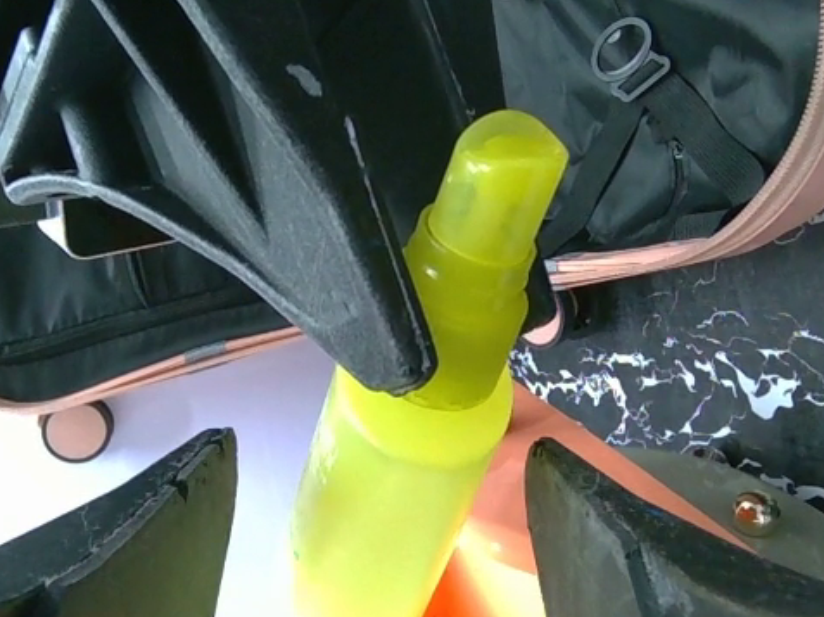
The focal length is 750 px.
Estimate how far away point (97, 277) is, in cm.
57.1
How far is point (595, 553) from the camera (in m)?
0.102
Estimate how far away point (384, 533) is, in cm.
12.9
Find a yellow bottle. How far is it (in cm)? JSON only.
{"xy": [401, 448], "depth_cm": 11.7}
